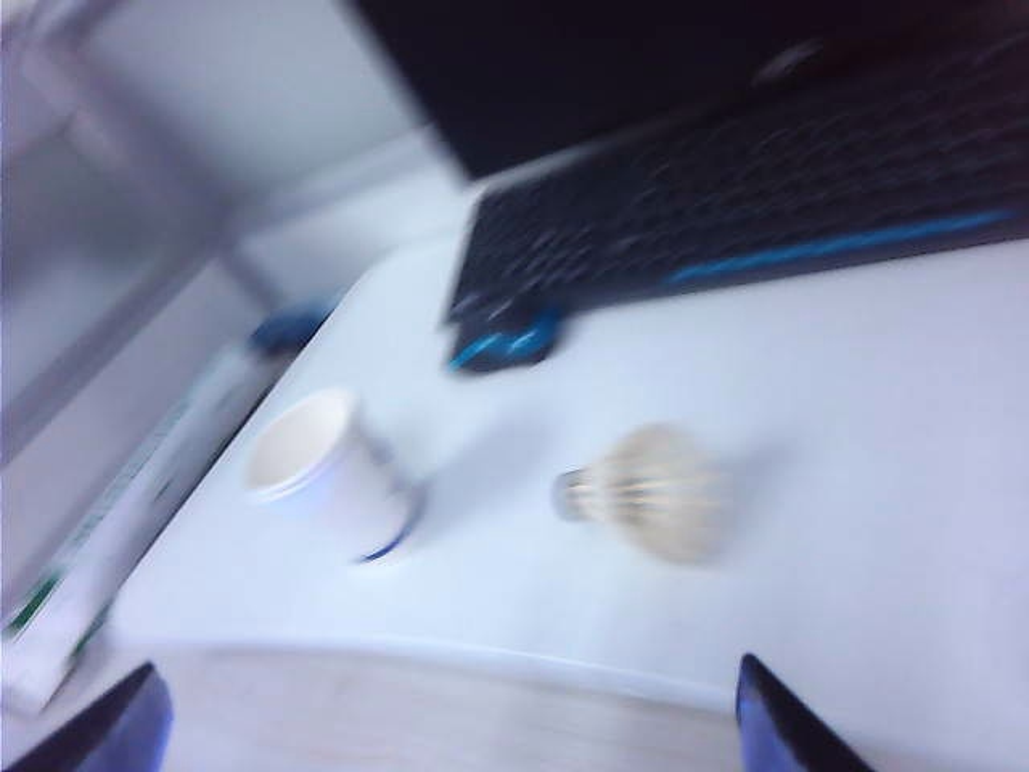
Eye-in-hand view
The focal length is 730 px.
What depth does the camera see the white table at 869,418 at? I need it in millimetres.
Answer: roughly 337 mm
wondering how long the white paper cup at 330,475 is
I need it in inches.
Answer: roughly 4 in
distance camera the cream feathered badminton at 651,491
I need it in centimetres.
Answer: roughly 35 cm
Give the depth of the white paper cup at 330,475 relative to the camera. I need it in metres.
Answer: roughly 0.38 m
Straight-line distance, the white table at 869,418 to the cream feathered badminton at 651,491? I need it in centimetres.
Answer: roughly 10 cm
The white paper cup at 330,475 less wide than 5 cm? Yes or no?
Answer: no
